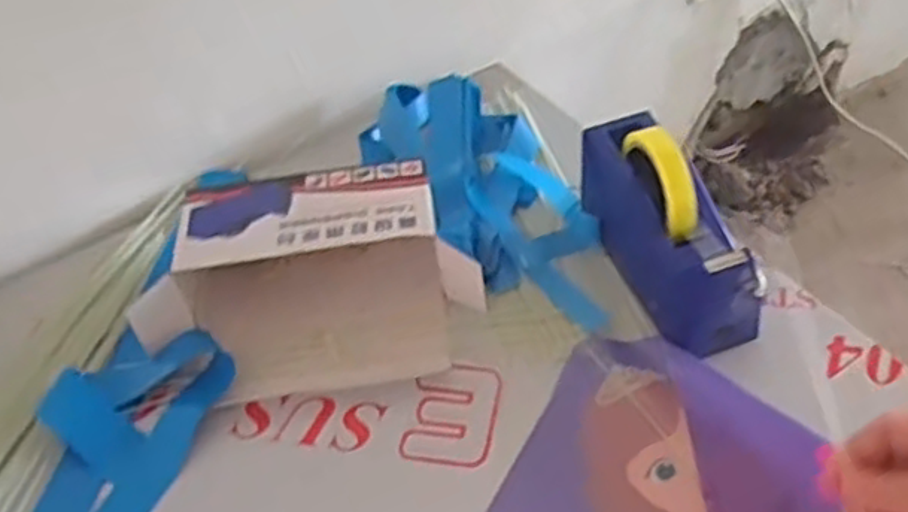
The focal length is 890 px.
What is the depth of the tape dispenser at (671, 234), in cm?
71.9
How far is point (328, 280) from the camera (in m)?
0.71
